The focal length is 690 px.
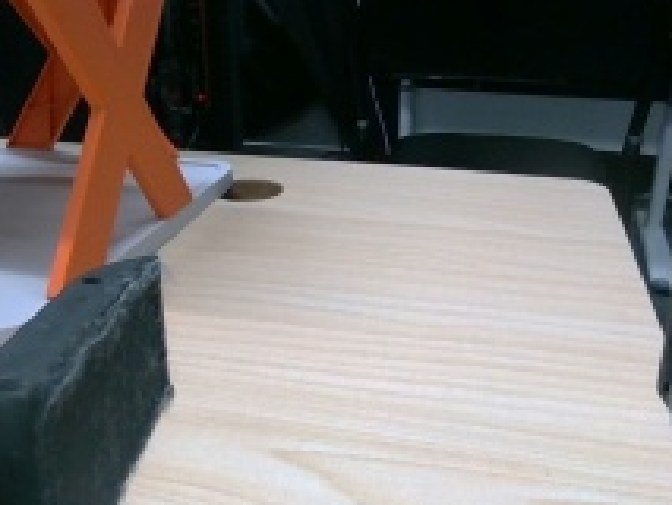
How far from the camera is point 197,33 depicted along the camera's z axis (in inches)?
85.28

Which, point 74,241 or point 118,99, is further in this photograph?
point 118,99

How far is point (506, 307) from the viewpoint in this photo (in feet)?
1.076

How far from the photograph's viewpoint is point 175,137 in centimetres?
214.2

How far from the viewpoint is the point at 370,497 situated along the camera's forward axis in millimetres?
214

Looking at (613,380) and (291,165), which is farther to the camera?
(291,165)

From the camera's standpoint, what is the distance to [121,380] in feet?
0.273

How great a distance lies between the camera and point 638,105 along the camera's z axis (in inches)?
41.21

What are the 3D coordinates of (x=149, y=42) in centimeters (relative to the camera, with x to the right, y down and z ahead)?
(-9.6, -10.9, 35.6)

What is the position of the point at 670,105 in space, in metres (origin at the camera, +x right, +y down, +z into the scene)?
(0.862, -0.378, 1.737)

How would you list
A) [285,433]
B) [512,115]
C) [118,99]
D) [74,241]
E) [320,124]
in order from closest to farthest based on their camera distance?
[285,433] < [74,241] < [118,99] < [512,115] < [320,124]

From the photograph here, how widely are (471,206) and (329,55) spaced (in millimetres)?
1938

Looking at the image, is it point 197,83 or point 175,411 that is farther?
point 197,83

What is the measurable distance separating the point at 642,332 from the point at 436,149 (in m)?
1.057

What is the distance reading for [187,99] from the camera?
221.5 cm

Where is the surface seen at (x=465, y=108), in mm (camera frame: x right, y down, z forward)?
(366, -405, 1925)

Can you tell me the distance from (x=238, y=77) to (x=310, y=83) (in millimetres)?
618

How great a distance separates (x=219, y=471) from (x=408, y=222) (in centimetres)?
23.7

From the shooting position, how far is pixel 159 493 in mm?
215

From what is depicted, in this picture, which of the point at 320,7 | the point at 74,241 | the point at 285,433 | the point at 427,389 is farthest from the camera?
the point at 320,7

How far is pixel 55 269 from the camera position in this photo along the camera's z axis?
30.4 centimetres

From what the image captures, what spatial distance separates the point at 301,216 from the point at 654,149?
168.8 centimetres

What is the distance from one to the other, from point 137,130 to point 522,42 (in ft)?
2.469
